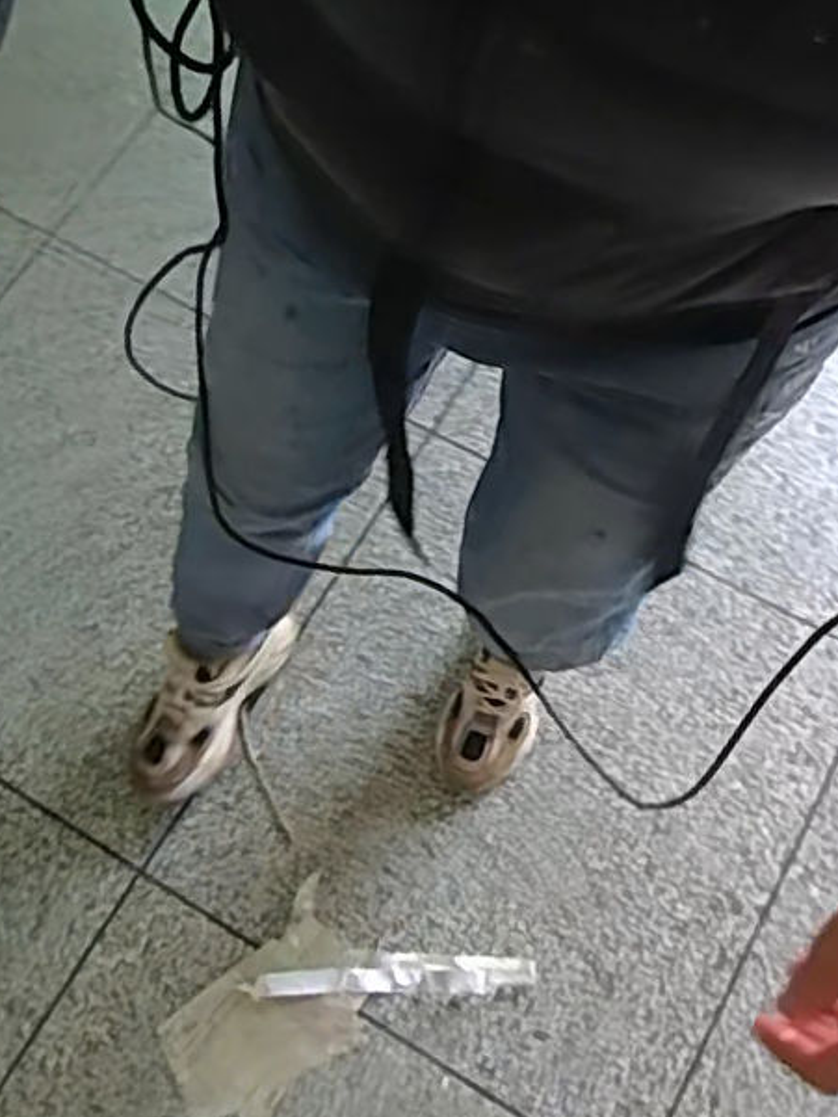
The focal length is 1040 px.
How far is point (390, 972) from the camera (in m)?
1.073
